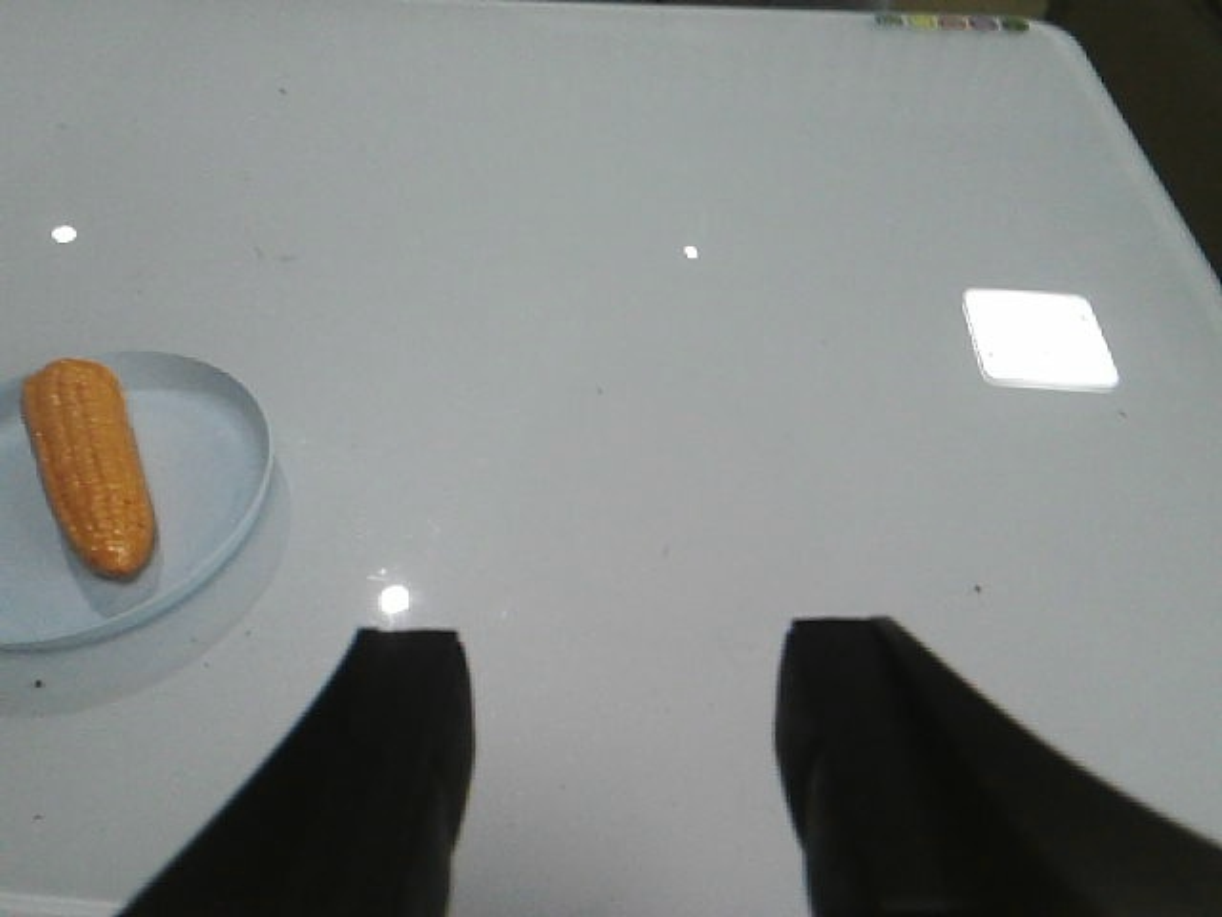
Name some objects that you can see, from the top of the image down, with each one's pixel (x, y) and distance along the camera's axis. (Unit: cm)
- orange corn cob: [83, 440]; 45.9 cm
- light blue plate: [205, 442]; 51.3 cm

